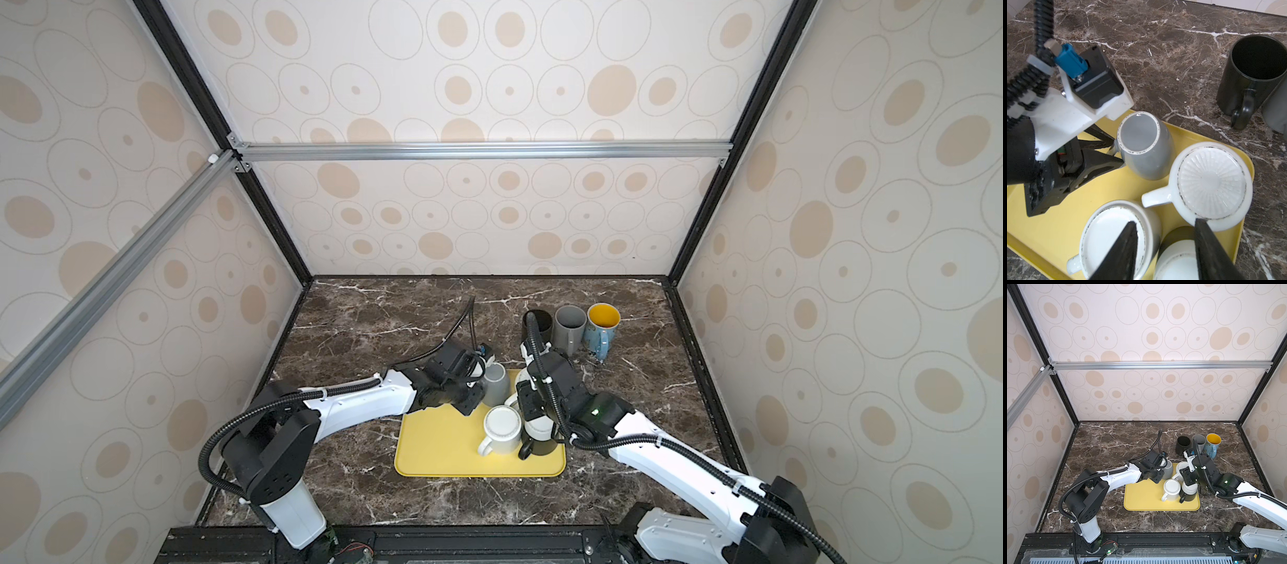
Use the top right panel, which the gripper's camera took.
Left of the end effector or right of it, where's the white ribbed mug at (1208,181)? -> right
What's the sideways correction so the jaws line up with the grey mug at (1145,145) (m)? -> left: 0.022
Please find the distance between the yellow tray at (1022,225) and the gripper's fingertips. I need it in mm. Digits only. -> 300
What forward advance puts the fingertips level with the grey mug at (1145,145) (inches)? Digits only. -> 3.8
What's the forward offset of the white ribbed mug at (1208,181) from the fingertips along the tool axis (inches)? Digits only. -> 2.8
